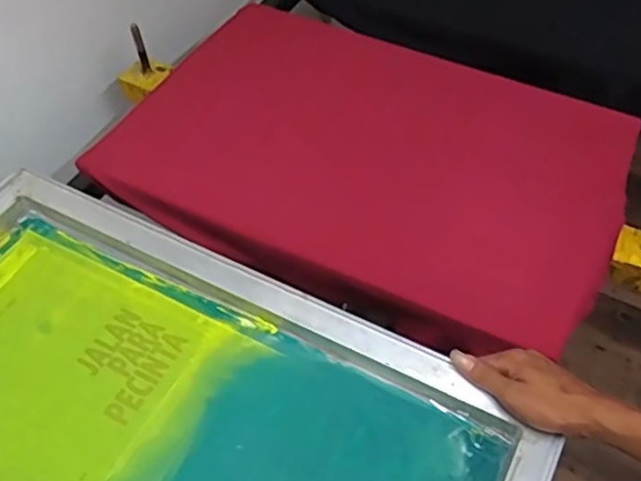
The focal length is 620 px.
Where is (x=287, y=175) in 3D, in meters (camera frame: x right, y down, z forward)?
(-0.039, -0.076, 0.750)

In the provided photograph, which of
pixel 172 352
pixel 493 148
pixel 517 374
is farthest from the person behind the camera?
pixel 493 148

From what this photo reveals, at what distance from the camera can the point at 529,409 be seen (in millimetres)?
515

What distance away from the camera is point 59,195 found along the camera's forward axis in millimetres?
723

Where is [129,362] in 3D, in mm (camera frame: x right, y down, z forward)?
(-191, 123, 616)

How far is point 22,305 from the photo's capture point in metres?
0.662

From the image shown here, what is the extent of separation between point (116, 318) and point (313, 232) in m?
0.232

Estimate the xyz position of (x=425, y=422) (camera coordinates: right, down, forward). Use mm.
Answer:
(98, 171, 567)

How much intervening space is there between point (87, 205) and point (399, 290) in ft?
1.196

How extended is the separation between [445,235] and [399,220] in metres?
0.055

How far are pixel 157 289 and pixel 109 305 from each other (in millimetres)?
53

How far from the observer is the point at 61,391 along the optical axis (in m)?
0.598

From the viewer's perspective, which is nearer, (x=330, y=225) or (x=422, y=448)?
(x=422, y=448)

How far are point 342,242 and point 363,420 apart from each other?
0.210m

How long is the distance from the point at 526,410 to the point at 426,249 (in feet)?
0.730

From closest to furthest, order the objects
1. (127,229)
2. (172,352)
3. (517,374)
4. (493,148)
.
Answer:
(517,374)
(172,352)
(127,229)
(493,148)

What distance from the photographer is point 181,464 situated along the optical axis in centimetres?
54.5

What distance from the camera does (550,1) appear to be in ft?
4.225

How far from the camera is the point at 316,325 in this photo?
1.988ft

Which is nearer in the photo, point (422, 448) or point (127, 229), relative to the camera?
point (422, 448)

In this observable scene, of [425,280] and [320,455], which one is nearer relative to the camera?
[320,455]

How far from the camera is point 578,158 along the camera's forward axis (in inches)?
30.38

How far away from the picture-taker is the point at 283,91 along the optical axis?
2.688 feet
